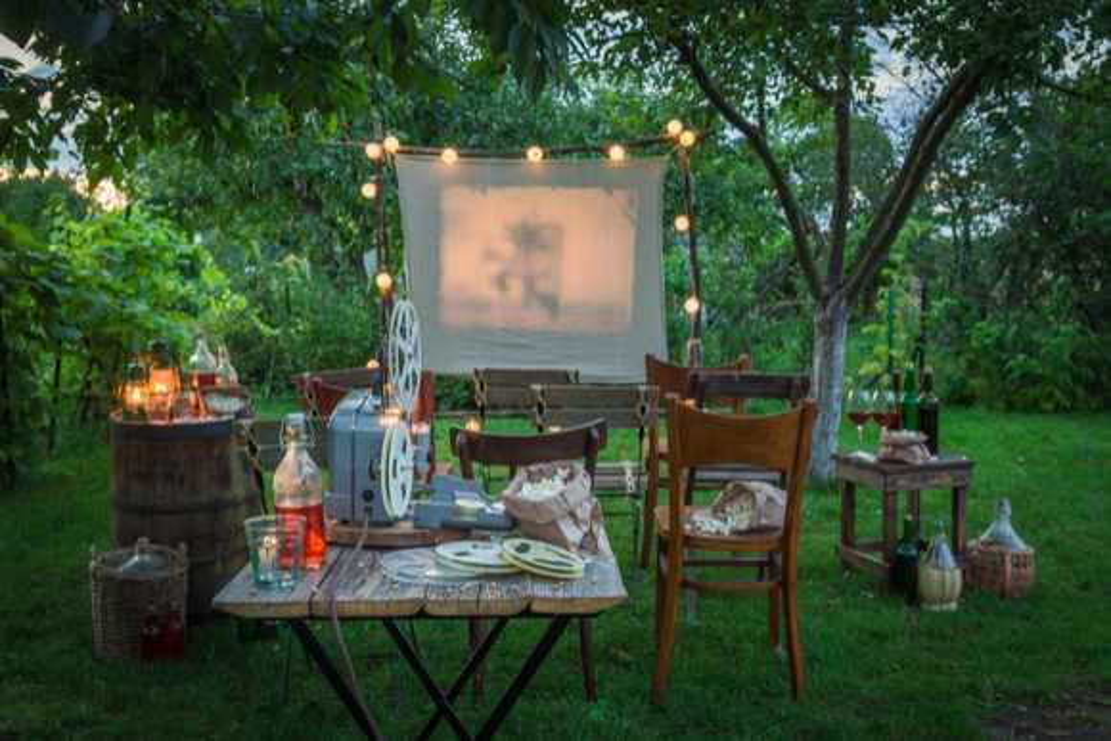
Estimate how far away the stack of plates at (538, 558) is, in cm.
218.6
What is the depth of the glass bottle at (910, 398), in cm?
461.7
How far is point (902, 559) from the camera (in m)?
4.406
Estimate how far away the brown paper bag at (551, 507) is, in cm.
238.1
